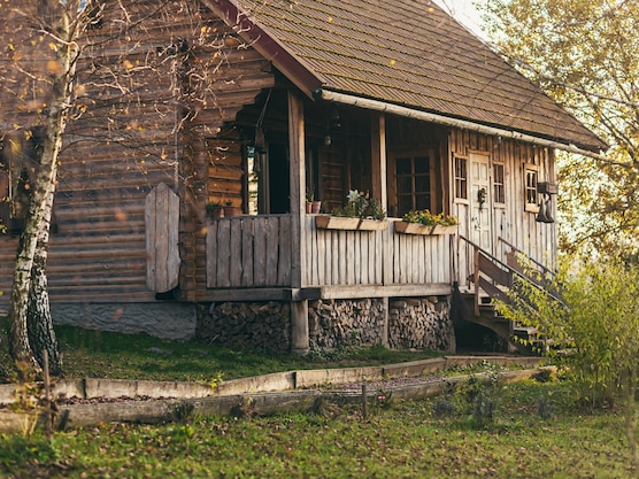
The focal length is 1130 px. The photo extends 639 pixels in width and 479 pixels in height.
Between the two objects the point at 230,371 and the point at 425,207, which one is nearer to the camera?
the point at 230,371

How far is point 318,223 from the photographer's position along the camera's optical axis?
55.6 feet

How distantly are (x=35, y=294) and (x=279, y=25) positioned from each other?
621 centimetres

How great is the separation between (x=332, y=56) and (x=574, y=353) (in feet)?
22.0

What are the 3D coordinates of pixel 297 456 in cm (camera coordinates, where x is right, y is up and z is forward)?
(-20, -190, 990)

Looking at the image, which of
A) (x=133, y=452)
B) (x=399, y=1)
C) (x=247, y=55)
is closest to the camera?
(x=133, y=452)

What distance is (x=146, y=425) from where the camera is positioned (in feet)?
34.2

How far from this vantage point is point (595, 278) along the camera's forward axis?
1338cm

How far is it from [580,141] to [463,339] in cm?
590

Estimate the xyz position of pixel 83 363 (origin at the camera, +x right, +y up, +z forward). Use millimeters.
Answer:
(-3137, -1649, 15045)

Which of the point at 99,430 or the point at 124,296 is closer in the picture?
the point at 99,430

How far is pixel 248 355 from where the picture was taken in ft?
54.4

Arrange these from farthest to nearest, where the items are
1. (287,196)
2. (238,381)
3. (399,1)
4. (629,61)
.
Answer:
(629,61)
(399,1)
(287,196)
(238,381)

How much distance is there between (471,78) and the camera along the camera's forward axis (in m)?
23.0

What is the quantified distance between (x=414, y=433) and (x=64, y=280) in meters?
9.42

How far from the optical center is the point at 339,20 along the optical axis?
67.4 ft

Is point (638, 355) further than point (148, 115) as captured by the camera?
No

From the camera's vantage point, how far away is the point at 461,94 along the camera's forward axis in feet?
69.6

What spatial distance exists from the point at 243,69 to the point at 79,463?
9547mm

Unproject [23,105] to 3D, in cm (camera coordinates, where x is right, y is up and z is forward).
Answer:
(-492, 224, 1884)

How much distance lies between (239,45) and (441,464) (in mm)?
8687

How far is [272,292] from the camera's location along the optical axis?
16923mm

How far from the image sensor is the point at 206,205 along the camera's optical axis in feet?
57.7
